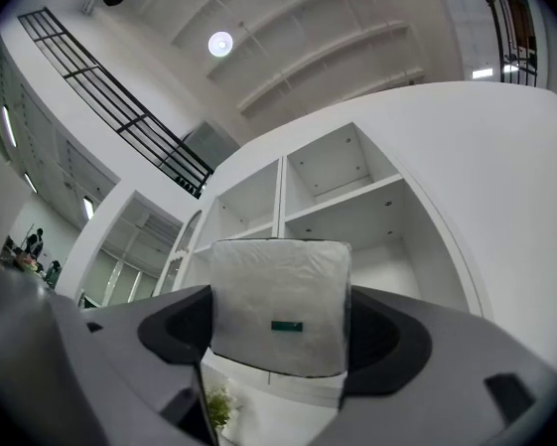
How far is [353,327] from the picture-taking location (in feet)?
0.225

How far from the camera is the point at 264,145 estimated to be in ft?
5.232

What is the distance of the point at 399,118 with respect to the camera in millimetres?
600

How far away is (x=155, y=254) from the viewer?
3.357 meters

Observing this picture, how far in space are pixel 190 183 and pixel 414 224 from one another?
2.680 m

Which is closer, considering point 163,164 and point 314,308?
point 314,308

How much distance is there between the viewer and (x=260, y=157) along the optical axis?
1428mm

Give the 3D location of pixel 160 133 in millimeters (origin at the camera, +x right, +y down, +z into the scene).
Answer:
(-1983, -1477, 1878)

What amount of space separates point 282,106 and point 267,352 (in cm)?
438.9

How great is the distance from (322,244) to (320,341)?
4.9 centimetres

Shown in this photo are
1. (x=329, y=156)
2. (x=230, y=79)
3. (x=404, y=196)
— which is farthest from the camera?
(x=230, y=79)

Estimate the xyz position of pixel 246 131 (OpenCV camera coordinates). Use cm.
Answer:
(-86.4, -248.5, 363.6)

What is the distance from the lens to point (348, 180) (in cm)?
56.8

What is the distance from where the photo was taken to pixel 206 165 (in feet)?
8.348

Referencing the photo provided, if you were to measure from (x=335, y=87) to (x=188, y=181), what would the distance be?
3.910 meters

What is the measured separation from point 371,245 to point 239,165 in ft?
5.555

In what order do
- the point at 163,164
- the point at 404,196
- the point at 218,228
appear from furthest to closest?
the point at 163,164 > the point at 218,228 > the point at 404,196

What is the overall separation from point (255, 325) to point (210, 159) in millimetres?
3980

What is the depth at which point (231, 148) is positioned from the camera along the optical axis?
3399mm

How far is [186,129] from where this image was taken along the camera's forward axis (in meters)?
2.506

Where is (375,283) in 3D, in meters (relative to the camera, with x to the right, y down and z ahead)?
(0.262, 0.166, 0.354)

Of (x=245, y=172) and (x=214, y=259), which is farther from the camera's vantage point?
(x=245, y=172)
